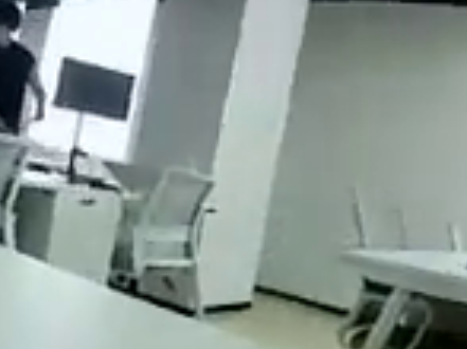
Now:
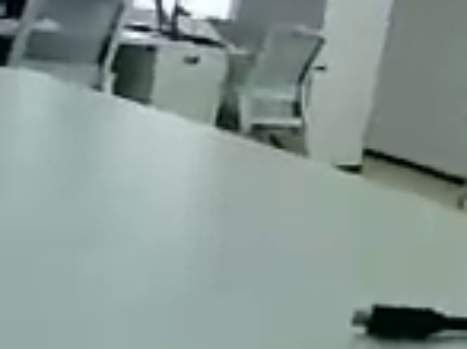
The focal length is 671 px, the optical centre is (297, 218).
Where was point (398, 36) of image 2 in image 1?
[287, 176]
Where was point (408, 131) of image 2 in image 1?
[295, 268]
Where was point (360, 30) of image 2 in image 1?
[248, 171]
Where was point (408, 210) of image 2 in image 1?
out of view
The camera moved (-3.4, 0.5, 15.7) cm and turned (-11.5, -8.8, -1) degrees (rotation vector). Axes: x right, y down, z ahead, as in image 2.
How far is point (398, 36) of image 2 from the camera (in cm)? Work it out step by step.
Match in image 1: (287, 176)
Lens distortion: too large to triangulate
Depth by eye: about 519.2 cm
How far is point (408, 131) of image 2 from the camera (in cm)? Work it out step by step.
Match in image 1: (295, 268)
Lens distortion: small
Without the rotation = (295, 268) rotated by (11.5, 8.8, 1) degrees = (400, 133)
Parallax in x = 400 - 408 = -8 px, too small to triangulate
Depth by eye: about 520.8 cm
